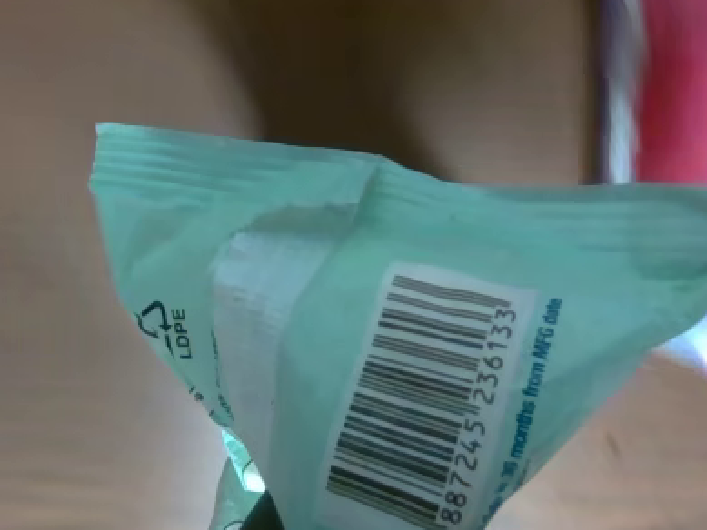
[request] The spot at pixel [418, 264] vs the spot at pixel [44, 157], which is nearer the lens?
[reply] The spot at pixel [418, 264].
[request] how far is it the spot at pixel [373, 398] to the spot at pixel [669, 305]
[reply] Approx. 1.5 inches.
[request] Point to the mint-green sachet.
[reply] [400, 380]
